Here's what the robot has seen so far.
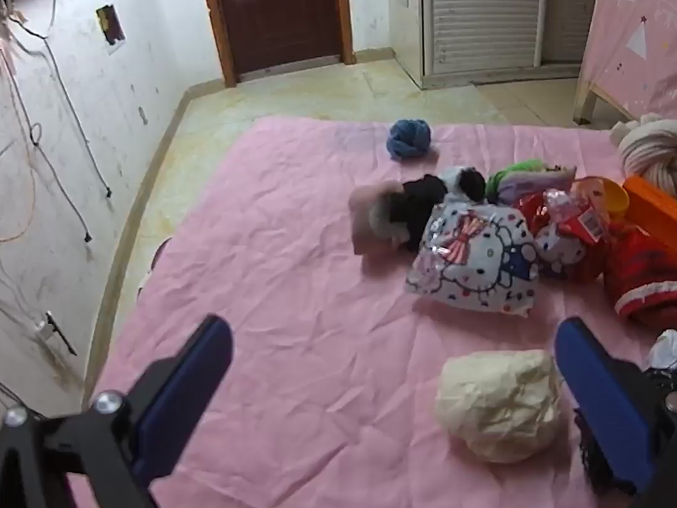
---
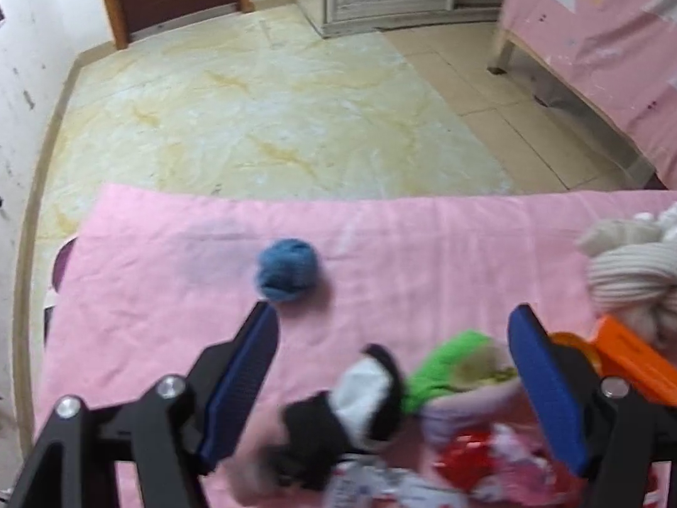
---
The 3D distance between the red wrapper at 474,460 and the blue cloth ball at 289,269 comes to 13 centimeters.
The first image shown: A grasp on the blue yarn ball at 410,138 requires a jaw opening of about 4 centimeters.
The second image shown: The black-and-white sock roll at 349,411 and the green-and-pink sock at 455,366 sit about 5 centimeters from each other.
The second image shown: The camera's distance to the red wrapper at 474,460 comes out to 13 centimeters.
